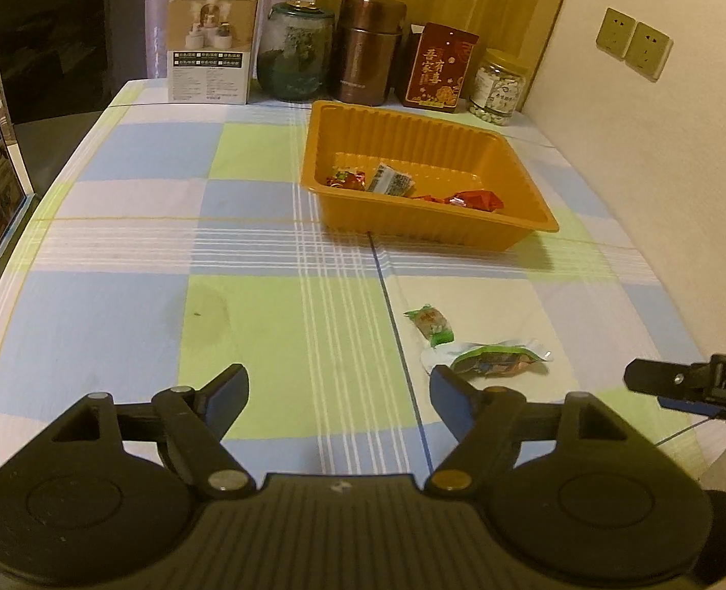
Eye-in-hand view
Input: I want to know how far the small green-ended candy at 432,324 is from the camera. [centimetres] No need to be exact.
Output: approx. 32 cm
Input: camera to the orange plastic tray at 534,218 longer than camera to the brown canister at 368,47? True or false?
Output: false
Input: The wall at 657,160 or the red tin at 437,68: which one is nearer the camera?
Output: the wall
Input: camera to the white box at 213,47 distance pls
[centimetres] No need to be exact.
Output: approx. 45 cm
